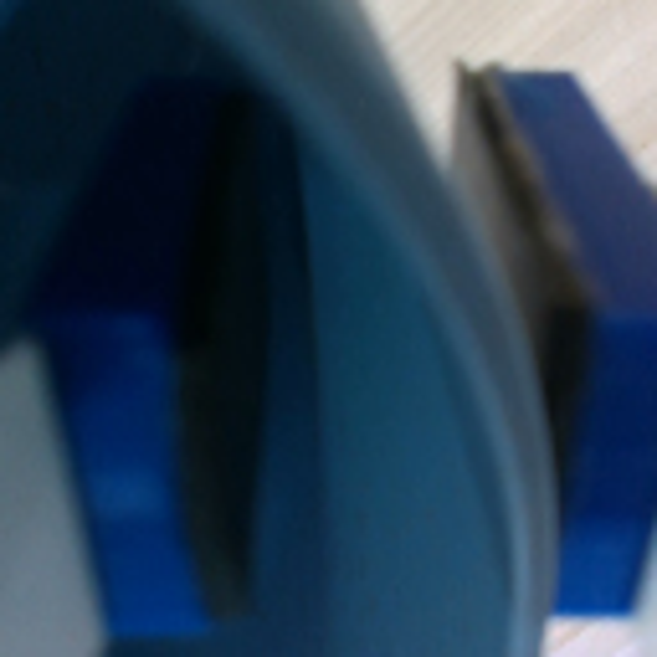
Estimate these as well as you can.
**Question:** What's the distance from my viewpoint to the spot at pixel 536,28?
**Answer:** 150 millimeters

